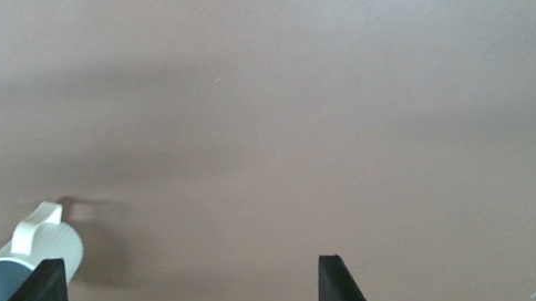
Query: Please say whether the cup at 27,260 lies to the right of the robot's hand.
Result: No.
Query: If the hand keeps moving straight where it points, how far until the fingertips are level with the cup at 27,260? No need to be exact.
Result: Approx. 23 cm.
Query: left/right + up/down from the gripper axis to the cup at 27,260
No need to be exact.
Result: 17 cm to the left / 11 cm down.
